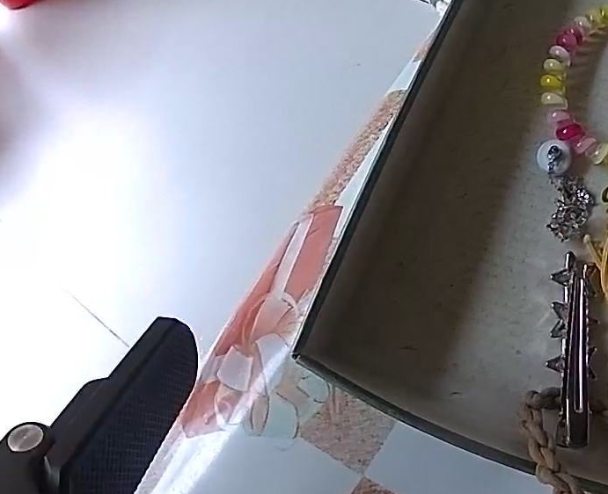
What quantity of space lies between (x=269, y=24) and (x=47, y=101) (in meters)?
0.503

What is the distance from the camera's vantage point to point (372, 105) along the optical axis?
83.0cm

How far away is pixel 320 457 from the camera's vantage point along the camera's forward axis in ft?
0.581

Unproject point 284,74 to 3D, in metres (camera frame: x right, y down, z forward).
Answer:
(-0.038, -0.287, 0.884)

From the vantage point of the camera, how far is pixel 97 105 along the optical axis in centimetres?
98.3

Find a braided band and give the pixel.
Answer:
[590,482]

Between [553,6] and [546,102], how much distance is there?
5.2cm

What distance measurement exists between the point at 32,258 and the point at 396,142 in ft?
3.144

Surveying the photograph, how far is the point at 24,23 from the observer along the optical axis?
3.691 feet

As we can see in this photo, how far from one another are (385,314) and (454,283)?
0.082 ft

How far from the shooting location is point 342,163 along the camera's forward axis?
21.8 centimetres

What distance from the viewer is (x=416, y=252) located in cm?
18.0

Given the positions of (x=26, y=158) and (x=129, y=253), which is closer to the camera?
(x=129, y=253)

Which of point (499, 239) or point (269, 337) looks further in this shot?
point (269, 337)

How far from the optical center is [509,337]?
0.166m

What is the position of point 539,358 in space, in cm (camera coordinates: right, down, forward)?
(7.4, 3.8, 16.2)

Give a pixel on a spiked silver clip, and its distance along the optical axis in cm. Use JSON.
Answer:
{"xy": [573, 359], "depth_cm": 15.0}

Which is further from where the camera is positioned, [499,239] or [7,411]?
[7,411]

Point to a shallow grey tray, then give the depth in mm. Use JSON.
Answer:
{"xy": [467, 25], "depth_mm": 179}

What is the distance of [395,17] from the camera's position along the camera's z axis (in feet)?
2.791
